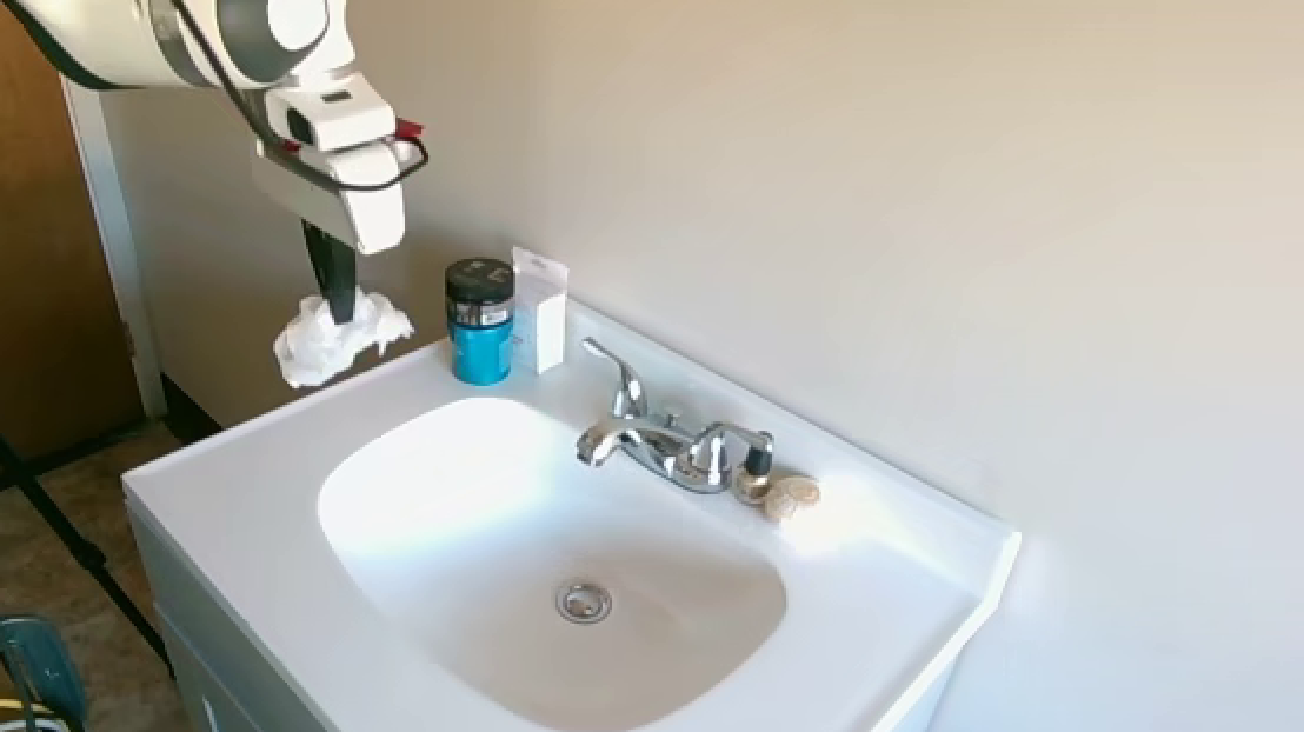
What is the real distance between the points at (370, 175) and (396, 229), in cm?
4.7
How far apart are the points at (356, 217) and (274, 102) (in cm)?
10.2
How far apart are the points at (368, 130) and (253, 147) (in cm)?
18.1
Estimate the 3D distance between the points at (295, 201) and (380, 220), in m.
0.117
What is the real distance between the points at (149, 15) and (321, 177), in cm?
17.5
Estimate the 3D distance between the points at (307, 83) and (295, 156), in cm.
8.0
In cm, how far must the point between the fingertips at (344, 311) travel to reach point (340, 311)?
1.3
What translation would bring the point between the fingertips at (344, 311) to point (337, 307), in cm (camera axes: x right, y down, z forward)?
-0.2, -0.2, -1.8
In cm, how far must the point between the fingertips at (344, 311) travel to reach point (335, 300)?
2.5
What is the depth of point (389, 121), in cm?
67.9
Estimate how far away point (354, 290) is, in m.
0.809
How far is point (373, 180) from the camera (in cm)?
67.8
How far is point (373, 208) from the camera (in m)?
0.685
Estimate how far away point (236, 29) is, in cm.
56.0
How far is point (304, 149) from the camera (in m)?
0.685
